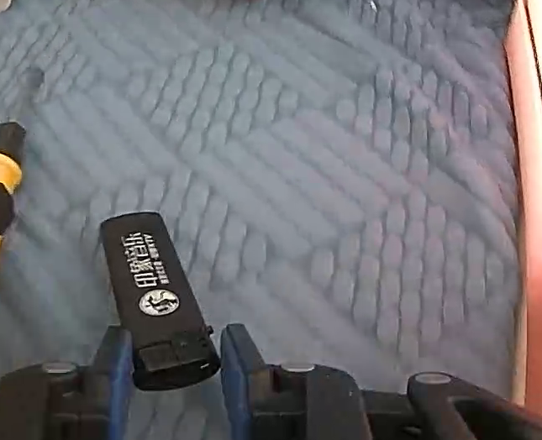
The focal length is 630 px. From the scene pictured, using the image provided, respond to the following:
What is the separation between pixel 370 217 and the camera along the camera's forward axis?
0.721 feet

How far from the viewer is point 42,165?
0.748ft

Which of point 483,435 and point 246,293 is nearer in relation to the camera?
point 483,435

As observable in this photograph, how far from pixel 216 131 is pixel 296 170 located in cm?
3.5

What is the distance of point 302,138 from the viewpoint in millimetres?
239

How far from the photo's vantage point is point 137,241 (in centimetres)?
16.7

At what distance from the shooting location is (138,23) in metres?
0.270

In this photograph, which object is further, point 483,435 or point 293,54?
point 293,54

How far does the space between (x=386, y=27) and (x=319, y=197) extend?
0.102m

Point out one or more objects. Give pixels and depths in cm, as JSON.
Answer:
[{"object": "black lighter", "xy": [155, 299], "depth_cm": 15.1}]

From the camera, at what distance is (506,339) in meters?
0.198

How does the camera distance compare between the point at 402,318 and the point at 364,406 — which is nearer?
the point at 364,406

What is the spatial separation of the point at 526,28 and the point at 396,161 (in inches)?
3.58

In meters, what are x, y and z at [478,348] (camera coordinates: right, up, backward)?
(0.069, -0.042, -0.196)

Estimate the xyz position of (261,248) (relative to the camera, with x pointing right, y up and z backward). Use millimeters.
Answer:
(-3, -9, -211)

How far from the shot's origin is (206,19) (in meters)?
0.272

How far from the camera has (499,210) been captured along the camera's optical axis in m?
0.222

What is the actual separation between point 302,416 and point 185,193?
140 mm
